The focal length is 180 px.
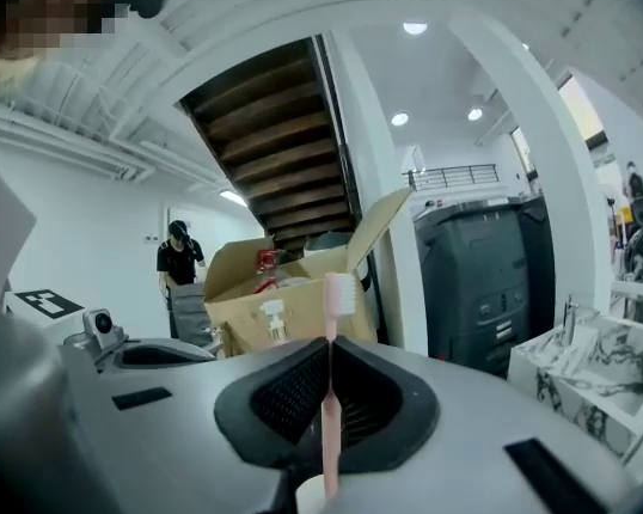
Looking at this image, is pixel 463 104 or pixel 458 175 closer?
pixel 463 104

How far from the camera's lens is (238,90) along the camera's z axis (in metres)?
1.088

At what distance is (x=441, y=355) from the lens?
2.413ft

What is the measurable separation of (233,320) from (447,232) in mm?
916

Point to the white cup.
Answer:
[310, 503]

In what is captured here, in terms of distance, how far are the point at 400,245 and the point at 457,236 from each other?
306mm

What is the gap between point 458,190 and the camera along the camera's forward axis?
495.9 cm

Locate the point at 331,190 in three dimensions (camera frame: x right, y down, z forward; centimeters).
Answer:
(11.6, -78.3, 204.0)

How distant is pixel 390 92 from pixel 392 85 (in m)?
0.266

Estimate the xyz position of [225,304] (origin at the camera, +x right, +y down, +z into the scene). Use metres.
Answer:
(-0.312, 0.154, 0.543)

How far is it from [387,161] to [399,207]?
1.260ft

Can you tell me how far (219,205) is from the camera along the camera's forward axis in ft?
10.531

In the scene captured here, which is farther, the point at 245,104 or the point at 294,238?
the point at 294,238

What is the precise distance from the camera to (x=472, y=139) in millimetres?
4505

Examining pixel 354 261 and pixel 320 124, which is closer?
pixel 354 261

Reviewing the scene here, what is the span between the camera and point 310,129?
1420 millimetres

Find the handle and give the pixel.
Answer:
(331, 429)

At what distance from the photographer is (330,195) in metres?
2.048

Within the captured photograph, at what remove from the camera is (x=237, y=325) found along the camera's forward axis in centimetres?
53.7
